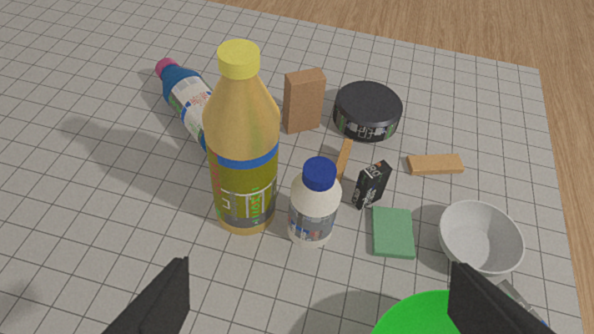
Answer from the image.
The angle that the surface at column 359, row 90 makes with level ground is 0°.
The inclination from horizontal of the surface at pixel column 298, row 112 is 90°.
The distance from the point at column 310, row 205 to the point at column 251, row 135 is 4 inches.
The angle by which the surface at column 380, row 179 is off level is 89°.
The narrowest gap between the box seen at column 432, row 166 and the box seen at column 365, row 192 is 2 inches.
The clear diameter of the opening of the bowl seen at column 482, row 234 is 3 inches.
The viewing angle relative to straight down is 39°.
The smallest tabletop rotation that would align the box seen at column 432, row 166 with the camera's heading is 79°.
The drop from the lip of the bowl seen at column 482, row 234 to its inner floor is 1 inch.
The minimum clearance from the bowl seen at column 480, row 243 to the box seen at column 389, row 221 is 1 inch.
